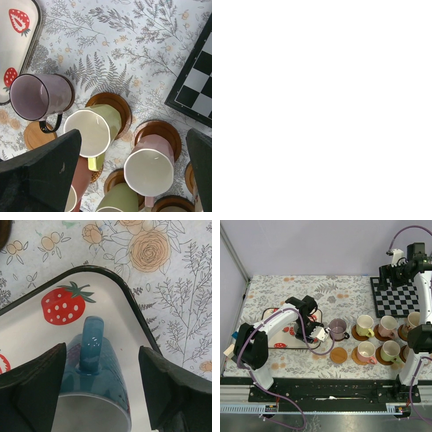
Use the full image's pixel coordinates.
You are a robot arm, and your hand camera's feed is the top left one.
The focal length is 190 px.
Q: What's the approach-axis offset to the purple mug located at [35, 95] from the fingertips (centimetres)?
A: About 21.4 centimetres
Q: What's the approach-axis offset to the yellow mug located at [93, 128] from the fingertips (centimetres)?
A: About 13.4 centimetres
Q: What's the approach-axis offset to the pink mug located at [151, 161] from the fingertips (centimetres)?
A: About 5.4 centimetres
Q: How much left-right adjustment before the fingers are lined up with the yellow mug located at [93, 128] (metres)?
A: 0.082 metres to the left
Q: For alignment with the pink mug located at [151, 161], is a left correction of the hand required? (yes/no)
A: No
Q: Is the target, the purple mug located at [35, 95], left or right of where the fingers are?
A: Left
